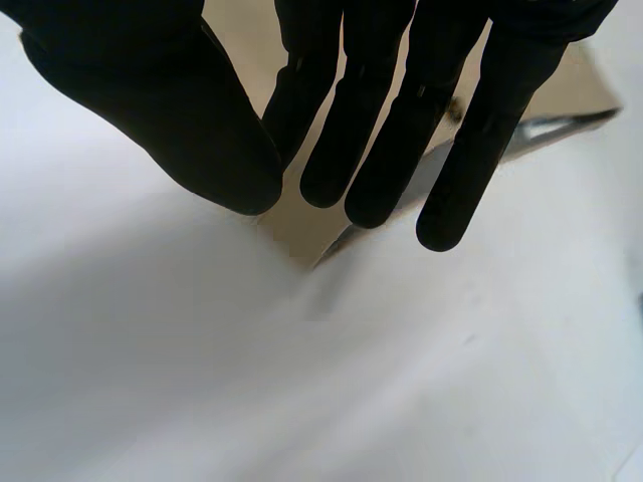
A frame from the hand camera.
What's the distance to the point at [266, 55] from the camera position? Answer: The point at [266, 55] sits about 9.8 inches away.
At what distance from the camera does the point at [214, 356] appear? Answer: The camera is 7.5 inches from the point at [214, 356].
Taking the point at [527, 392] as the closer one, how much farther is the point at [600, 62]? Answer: Looks like 6.7 inches.
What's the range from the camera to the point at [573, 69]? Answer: Its depth is about 15.8 inches.
